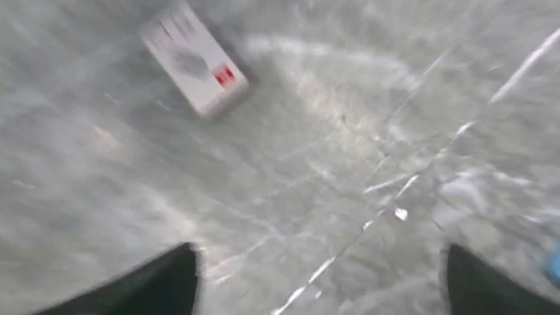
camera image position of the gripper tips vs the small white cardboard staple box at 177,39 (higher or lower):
lower
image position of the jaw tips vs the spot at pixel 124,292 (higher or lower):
higher
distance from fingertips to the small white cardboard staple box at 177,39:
17 cm
